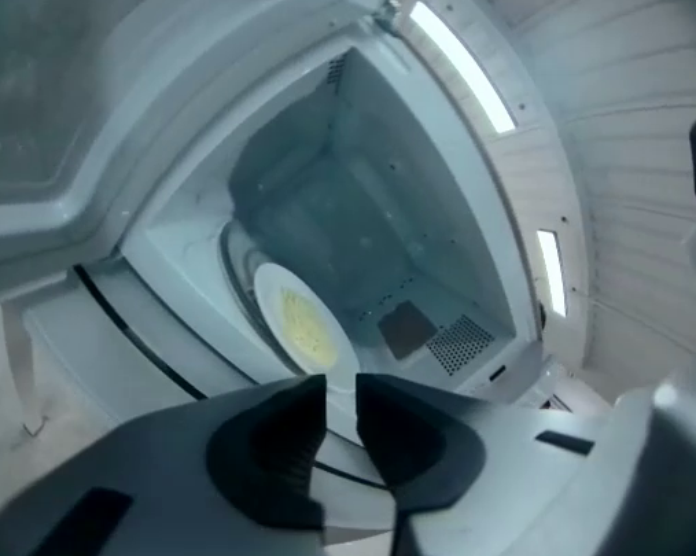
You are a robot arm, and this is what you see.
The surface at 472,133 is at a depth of 9.9 centimeters.
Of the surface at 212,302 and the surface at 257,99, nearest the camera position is the surface at 257,99.
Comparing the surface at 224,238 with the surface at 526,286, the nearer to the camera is the surface at 526,286.
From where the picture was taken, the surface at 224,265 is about 15.9 centimeters away.
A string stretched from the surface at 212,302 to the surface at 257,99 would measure 13.1 centimeters.
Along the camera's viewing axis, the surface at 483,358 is 17.9 centimeters out.
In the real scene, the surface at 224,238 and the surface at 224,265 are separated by 3.8 centimeters, point to point.
